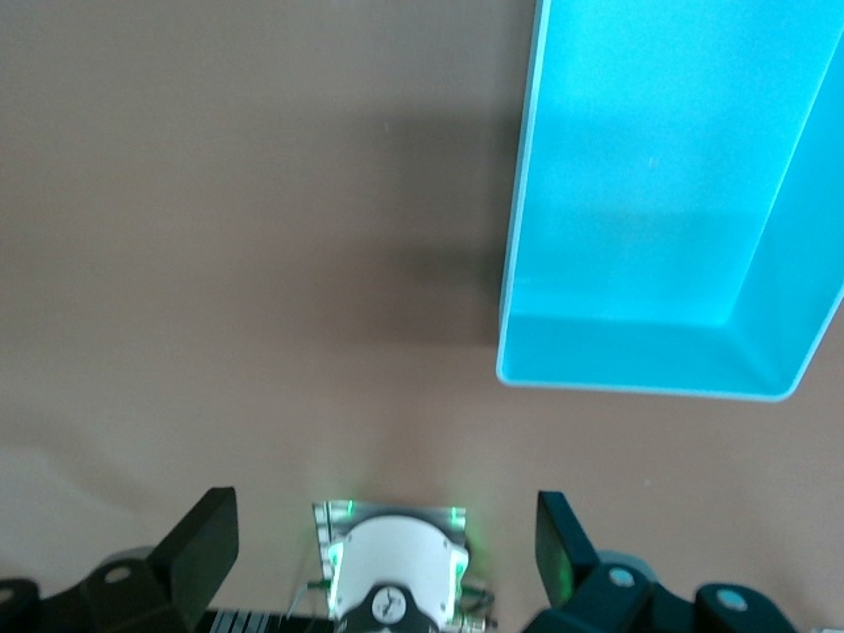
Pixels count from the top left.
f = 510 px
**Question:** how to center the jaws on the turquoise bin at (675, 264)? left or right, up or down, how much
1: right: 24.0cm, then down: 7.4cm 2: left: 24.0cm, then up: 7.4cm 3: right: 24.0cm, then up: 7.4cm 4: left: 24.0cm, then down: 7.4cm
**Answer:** 3

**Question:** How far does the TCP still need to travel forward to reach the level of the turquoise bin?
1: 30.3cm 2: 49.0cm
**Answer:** 1

